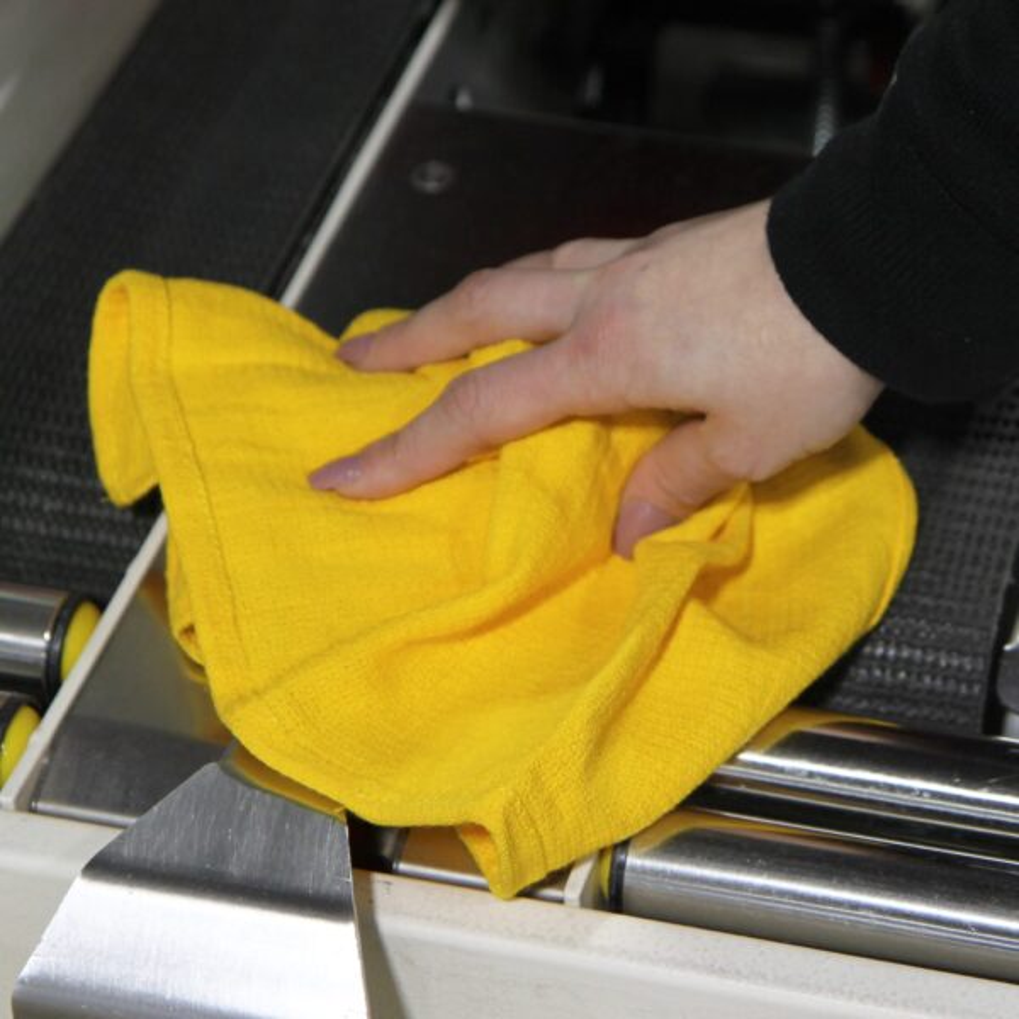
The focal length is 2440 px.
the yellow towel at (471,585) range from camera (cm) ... 72.7
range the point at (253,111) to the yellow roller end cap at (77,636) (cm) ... 29.8
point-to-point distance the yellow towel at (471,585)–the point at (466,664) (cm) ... 3.2
